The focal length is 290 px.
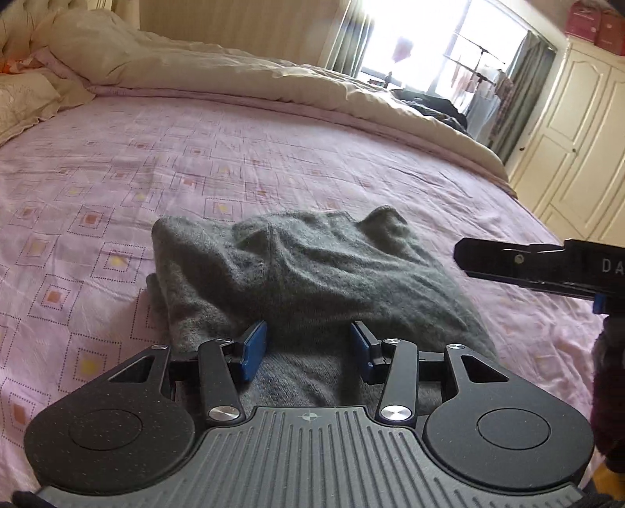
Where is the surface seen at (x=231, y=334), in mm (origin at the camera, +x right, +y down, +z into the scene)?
(-36, 34, 129)

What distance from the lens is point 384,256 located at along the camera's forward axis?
215 millimetres

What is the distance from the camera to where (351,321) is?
14.6 centimetres

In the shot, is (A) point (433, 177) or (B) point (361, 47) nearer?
(A) point (433, 177)

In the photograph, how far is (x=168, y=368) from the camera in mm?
80

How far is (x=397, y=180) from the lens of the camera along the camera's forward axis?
46.3cm

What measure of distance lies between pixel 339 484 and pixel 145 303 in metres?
0.157

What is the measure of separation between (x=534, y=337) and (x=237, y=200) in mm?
364

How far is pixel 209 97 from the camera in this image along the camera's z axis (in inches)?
22.02

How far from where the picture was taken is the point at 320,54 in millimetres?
1672

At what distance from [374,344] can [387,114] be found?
2.552 feet

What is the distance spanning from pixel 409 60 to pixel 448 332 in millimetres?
2426

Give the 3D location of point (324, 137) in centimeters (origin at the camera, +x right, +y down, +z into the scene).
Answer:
(3.1, -23.9, 52.9)

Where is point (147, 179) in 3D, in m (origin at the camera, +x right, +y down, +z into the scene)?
(-0.162, -0.082, 0.252)

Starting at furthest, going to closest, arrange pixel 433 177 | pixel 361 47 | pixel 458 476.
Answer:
pixel 361 47 > pixel 433 177 > pixel 458 476

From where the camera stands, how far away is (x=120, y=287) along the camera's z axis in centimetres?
15.8

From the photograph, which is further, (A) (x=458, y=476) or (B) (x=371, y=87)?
(B) (x=371, y=87)

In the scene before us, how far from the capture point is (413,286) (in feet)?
0.594

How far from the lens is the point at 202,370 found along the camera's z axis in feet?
0.259

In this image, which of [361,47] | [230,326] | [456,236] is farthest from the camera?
[361,47]

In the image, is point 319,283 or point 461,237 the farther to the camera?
point 461,237

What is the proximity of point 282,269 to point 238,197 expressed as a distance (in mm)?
144

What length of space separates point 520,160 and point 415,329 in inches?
95.65
